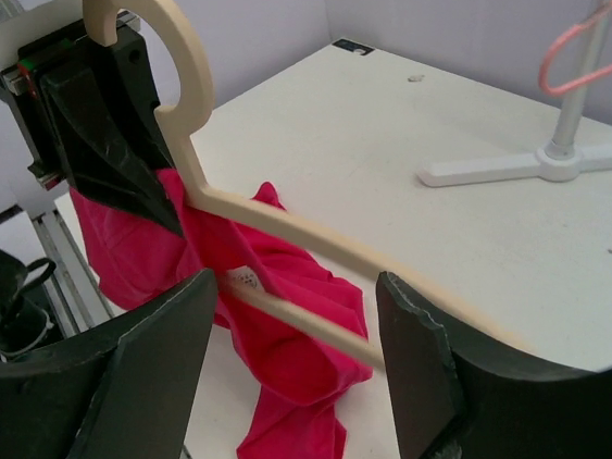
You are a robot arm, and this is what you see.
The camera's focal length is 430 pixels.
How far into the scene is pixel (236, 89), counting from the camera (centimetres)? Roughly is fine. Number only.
92
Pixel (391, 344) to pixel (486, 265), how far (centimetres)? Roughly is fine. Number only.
42
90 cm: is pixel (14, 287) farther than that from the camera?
no
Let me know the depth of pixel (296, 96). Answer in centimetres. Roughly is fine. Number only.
85
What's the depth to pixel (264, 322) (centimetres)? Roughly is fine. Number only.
31
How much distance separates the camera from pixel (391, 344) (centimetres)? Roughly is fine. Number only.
12
